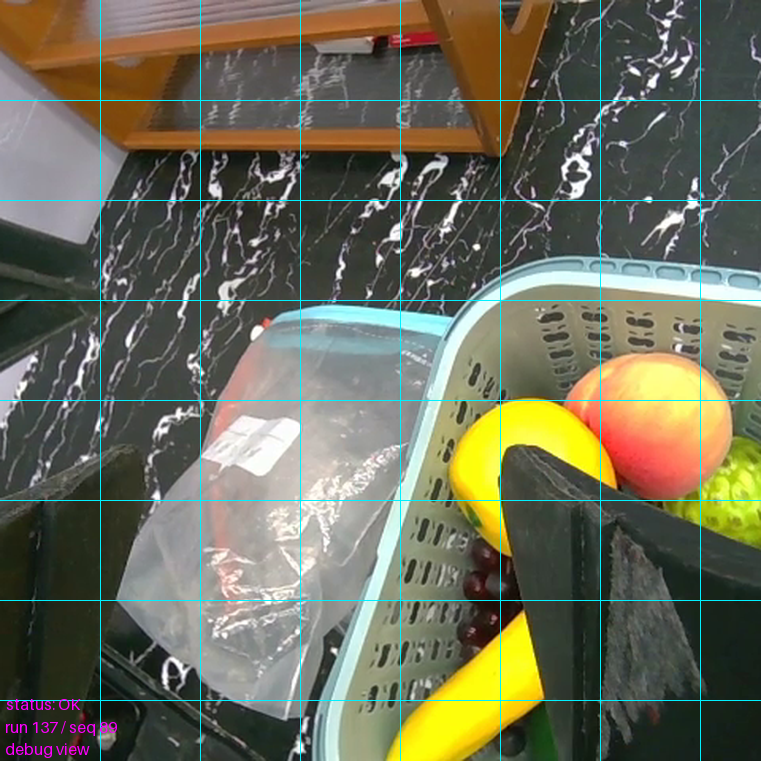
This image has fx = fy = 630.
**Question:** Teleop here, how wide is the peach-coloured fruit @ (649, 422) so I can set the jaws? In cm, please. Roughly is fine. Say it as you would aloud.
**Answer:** six centimetres

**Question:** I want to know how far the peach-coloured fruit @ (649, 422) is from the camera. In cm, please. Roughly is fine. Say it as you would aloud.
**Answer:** thirty centimetres

